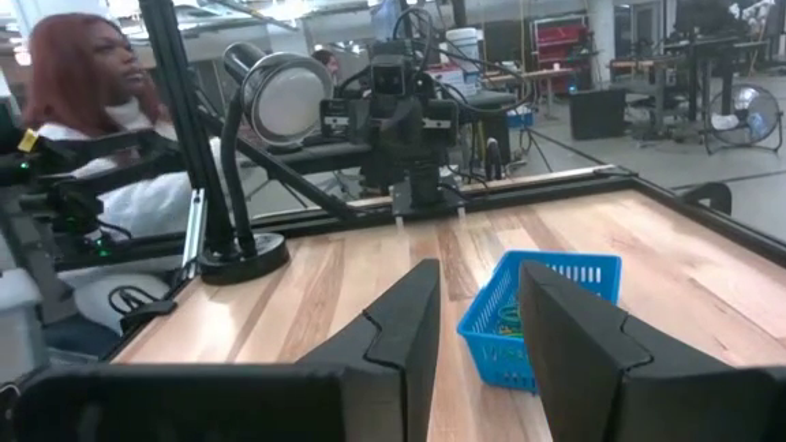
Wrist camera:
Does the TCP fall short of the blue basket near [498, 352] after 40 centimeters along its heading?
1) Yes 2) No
2
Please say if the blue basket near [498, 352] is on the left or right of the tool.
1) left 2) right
2
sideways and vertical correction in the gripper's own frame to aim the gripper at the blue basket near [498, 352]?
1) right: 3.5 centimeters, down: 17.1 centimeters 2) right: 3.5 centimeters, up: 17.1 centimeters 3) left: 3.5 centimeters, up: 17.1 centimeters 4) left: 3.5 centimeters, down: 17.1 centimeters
1
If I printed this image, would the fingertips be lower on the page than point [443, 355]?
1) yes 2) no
2
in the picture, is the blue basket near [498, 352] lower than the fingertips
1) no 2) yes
2
